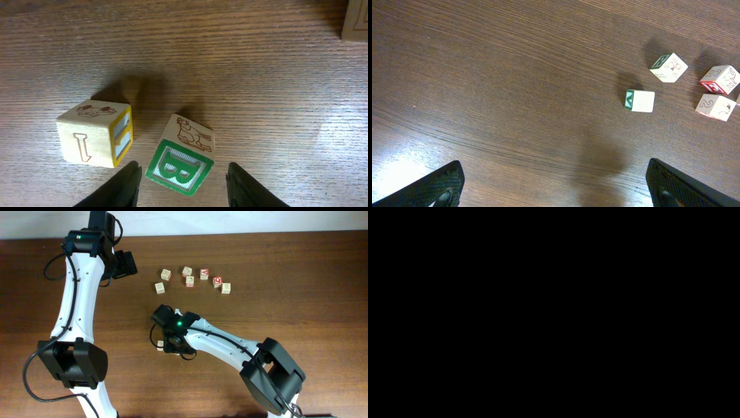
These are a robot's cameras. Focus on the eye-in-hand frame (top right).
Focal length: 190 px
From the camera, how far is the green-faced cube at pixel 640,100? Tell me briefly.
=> Approximately 26.8 centimeters.
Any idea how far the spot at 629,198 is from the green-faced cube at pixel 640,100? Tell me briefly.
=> 17.5 centimeters or so.
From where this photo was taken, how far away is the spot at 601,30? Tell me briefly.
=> Estimated at 28.5 centimeters.
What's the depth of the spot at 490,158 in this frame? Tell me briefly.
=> Close to 30.4 centimeters.
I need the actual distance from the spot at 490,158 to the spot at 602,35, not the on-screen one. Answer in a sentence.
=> They're about 26.5 centimeters apart.
